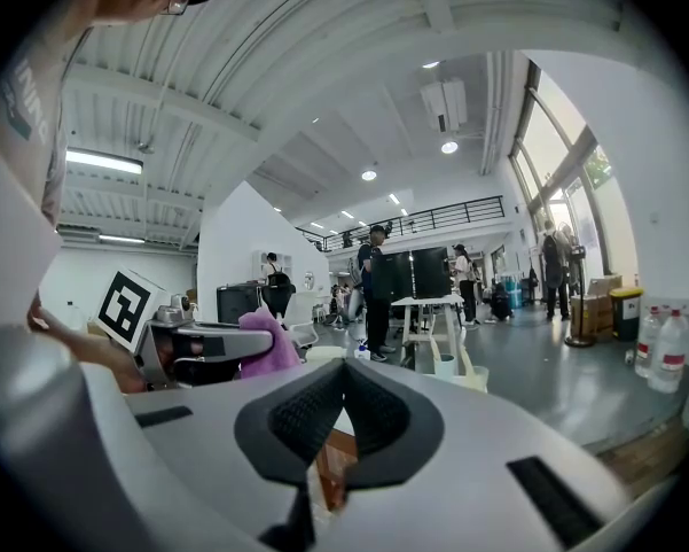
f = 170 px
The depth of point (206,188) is 7.2 feet.
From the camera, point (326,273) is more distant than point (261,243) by 6.8 feet.
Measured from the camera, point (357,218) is 24.2 feet away.
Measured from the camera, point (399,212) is 21.3 feet away.
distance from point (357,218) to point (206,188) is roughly 19.7 feet
